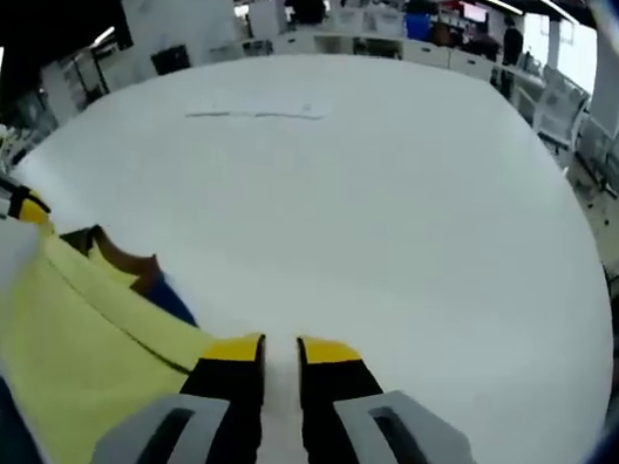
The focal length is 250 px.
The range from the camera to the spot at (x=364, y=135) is 30.3 cm.
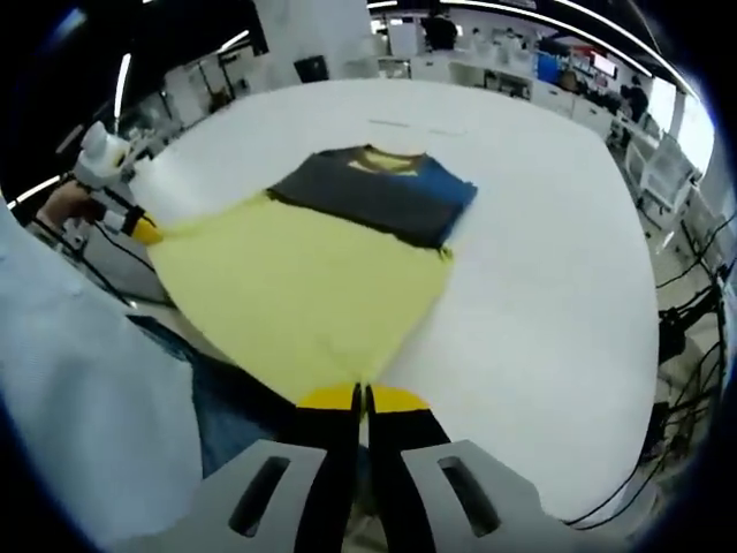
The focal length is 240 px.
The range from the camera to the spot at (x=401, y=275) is 25.9 cm.
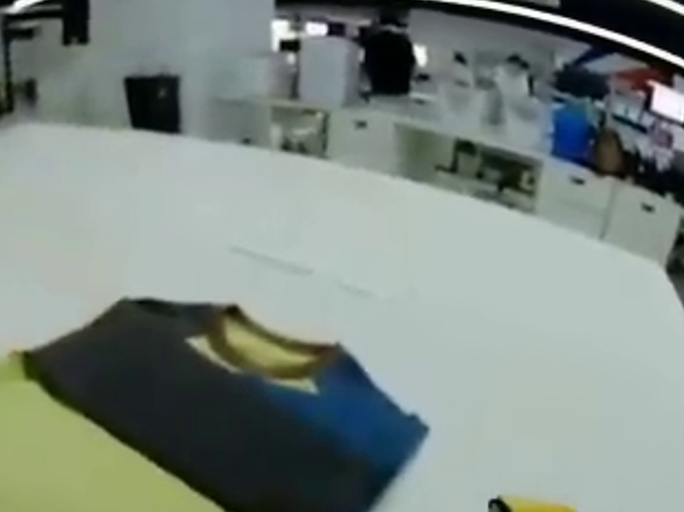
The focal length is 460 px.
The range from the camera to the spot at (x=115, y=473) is 26.8 cm.
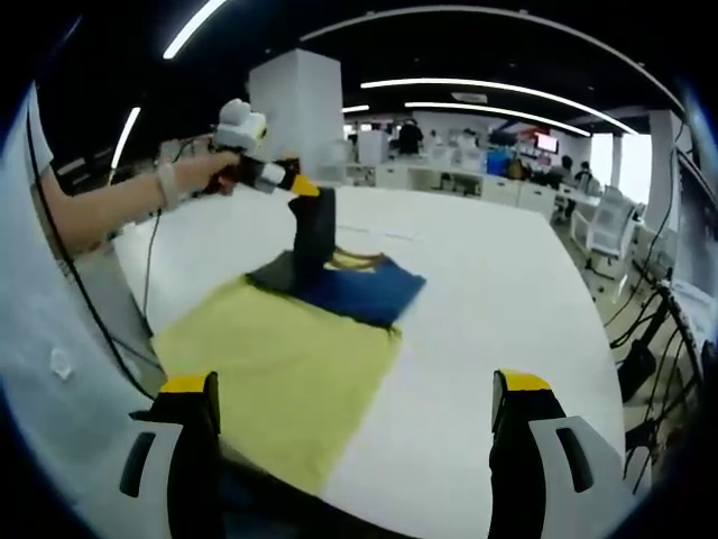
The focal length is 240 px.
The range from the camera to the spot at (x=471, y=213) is 79.9 cm.
